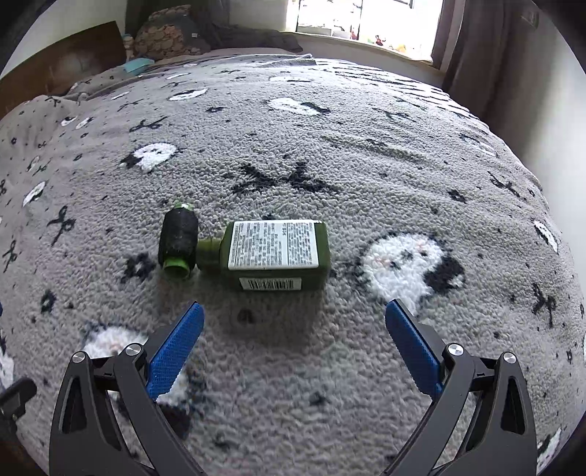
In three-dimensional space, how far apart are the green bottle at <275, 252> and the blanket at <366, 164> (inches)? ~6.3 inches
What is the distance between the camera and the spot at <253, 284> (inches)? ~5.1 inches
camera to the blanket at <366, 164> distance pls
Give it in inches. ~8.9 inches
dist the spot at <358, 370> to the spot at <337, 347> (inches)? ~0.8 inches
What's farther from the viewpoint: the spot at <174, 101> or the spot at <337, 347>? the spot at <174, 101>
